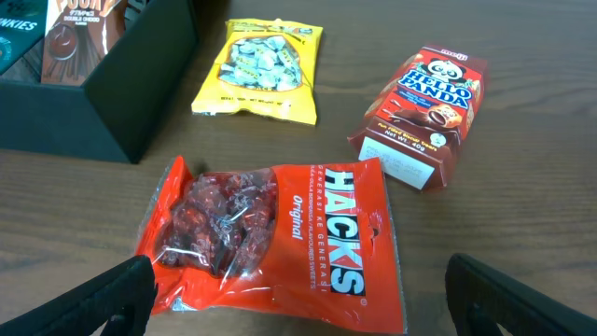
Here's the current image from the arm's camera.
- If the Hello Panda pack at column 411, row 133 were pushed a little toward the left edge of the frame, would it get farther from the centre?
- No
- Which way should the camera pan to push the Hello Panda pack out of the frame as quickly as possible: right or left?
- Left
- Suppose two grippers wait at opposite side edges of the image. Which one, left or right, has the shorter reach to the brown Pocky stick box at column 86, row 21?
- Left
